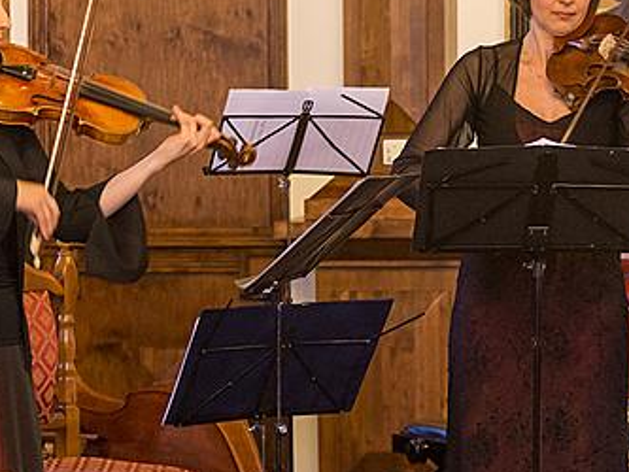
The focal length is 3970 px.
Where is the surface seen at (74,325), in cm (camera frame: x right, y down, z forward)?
(-70, 26, 1160)

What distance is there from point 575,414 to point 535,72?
0.77 metres

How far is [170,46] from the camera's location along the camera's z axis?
12975 mm

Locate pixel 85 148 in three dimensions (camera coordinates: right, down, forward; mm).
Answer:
(-754, -289, 13150)

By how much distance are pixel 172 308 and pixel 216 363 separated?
404 cm

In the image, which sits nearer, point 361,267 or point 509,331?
point 509,331

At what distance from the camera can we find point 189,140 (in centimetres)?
787

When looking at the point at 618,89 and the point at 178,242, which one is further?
the point at 178,242

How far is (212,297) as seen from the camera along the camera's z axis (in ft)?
42.3

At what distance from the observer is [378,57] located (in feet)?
42.8

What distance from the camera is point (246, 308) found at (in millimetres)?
8945

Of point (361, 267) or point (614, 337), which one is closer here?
point (614, 337)

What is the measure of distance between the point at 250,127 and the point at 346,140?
28 cm

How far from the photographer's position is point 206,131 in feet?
26.1

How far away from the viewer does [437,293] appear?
12818 millimetres

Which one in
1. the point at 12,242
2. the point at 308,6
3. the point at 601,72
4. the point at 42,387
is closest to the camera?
the point at 12,242

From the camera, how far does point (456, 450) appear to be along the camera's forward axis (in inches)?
348

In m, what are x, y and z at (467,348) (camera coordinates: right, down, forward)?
(0.34, 0.25, 8.79)

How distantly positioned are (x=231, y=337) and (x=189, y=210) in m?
3.98

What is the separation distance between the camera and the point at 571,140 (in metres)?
8.64

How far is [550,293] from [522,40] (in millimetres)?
626

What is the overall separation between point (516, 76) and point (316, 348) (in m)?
0.86

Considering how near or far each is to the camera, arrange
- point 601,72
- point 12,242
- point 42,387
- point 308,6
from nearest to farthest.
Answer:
1. point 12,242
2. point 601,72
3. point 42,387
4. point 308,6
